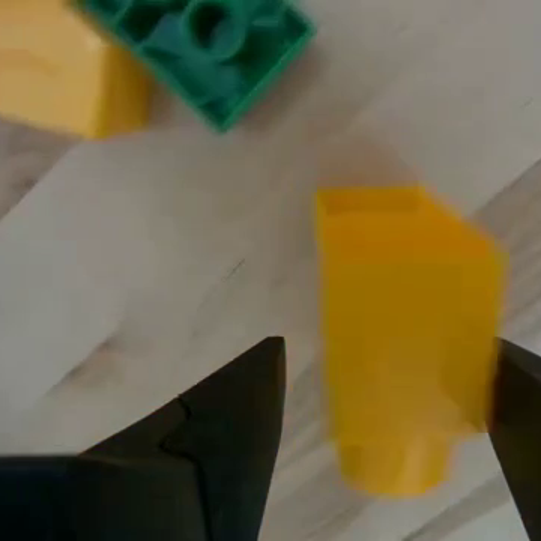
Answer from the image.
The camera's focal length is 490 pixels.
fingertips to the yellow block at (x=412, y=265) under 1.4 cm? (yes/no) no
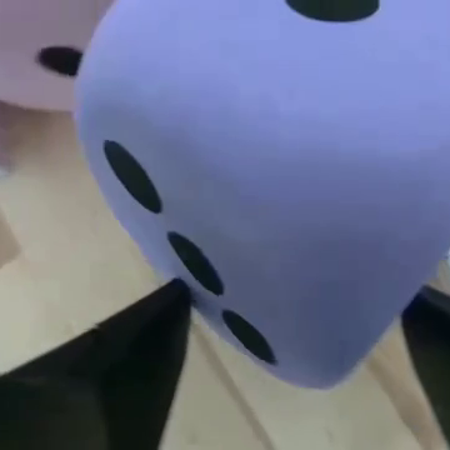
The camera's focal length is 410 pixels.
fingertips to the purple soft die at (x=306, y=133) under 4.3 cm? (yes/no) no
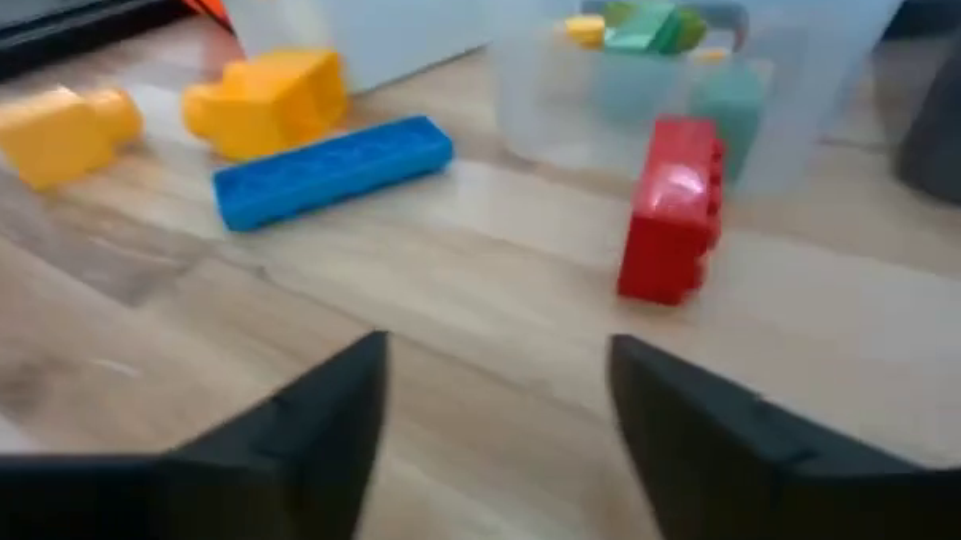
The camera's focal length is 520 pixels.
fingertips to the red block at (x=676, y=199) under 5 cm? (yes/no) no
